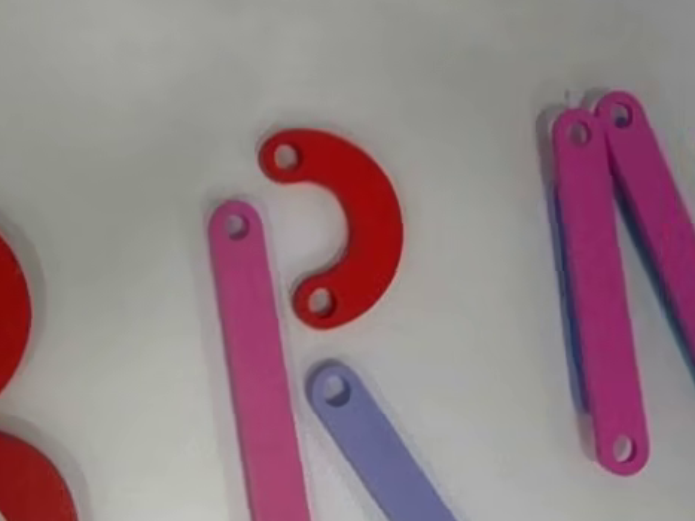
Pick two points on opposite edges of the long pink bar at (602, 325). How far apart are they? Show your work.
True span ≈ 13.1 cm
Edges: (571, 109), (624, 474)
Span in pixels = sqrt((624 - 571)^2 + (474 - 109)^2) = 369 px
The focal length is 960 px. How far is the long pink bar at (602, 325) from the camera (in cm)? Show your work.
Depth = focal length * true span / span in pixels = 960 * 13.1 / 369 = 34.1 cm
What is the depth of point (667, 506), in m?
0.346
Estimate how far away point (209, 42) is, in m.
0.333
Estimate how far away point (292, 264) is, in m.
0.327
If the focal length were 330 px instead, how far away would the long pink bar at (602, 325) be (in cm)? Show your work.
Depth = focal length * true span / span in pixels = 330 * 13.1 / 369 = 11.7 cm
